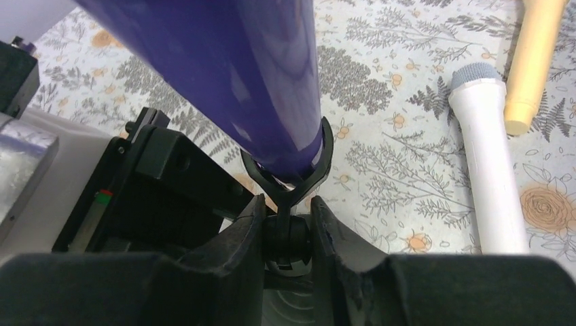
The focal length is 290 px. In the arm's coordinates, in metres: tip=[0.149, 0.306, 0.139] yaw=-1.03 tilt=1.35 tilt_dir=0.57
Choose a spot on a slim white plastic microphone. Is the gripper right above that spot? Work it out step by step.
Slim white plastic microphone: at (477, 98)
Going straight down, the gripper lands at: (289, 202)
Error right in the picture ≈ 0.164 m
Error up in the picture ≈ 0.130 m
Picture right, in the arm's axes = (cos(yaw), sin(yaw)) = (cos(-1.03), sin(-1.03)) = (0.515, -0.857)
Picture up, in the arm's axes = (-sin(yaw), cos(yaw)) = (0.857, 0.515)
Move = error right × picture right + error up × picture up = 0.164 × (0.515, -0.857) + 0.130 × (0.857, 0.515) = (0.196, -0.074) m
New position = tip + move = (0.149, 0.306) + (0.196, -0.074) = (0.345, 0.232) m
Distance to move = √(0.196² + (-0.074)²) = 0.210 m
Lined up (within 0.02 m)? 0.210 ≥ 0.02, so no
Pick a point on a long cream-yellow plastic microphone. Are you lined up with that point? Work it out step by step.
Long cream-yellow plastic microphone: at (543, 13)
Going straight down, the gripper lands at: (289, 202)
Error right in the picture ≈ 0.264 m
Error up in the picture ≈ 0.239 m
Picture right, in the arm's axes = (cos(yaw), sin(yaw)) = (cos(-1.03), sin(-1.03)) = (0.515, -0.857)
Picture up, in the arm's axes = (-sin(yaw), cos(yaw)) = (0.857, 0.515)
Move = error right × picture right + error up × picture up = 0.264 × (0.515, -0.857) + 0.239 × (0.857, 0.515) = (0.341, -0.103) m
New position = tip + move = (0.149, 0.306) + (0.341, -0.103) = (0.490, 0.203) m
Distance to move = √(0.341² + (-0.103)²) = 0.356 m
Lined up (within 0.02 m)? 0.356 ≥ 0.02, so no
